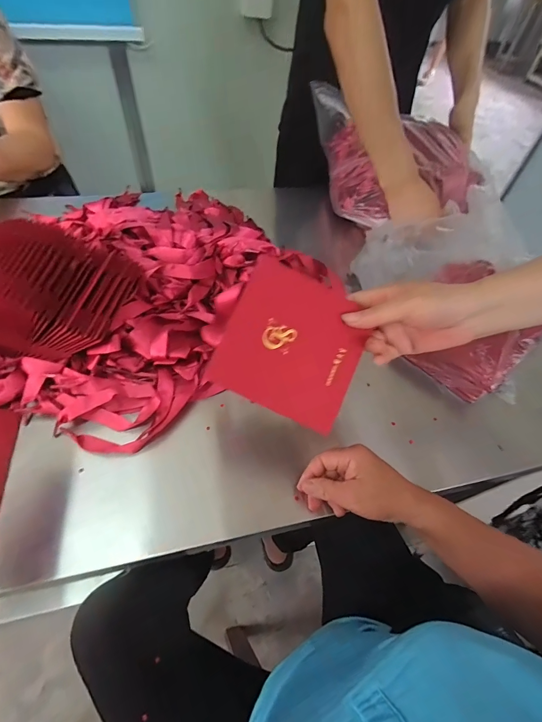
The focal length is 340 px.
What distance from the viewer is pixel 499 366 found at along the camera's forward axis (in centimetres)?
46.7

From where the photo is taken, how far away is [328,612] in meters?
0.53

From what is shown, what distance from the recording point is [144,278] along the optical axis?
0.49m

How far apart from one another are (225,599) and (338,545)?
2.400 feet

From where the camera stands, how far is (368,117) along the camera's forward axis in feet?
1.71

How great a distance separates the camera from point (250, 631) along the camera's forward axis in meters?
0.96

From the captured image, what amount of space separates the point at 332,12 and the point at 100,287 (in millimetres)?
533

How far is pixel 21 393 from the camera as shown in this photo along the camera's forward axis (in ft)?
1.42

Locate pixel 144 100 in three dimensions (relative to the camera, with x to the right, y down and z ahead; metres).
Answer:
(-0.453, -0.937, 1.218)

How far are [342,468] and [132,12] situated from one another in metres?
1.53

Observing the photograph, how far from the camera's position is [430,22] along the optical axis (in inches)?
28.66

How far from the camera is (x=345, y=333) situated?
1.144ft

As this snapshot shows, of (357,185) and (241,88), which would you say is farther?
(241,88)

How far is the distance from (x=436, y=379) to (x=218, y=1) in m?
1.32

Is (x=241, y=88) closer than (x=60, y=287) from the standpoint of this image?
No

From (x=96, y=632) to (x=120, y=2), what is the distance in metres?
1.70

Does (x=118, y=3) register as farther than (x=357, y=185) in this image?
Yes

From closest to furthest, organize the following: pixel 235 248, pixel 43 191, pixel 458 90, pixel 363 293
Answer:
pixel 363 293, pixel 235 248, pixel 458 90, pixel 43 191

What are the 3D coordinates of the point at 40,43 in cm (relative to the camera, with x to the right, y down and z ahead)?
(-67.8, -93.4, 99.7)

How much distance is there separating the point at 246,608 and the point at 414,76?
151.0cm

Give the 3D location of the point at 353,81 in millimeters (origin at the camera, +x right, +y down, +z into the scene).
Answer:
(127, -429, 520)

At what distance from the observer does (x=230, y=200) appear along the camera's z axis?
4.373 feet

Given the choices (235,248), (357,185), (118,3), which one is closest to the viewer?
(235,248)
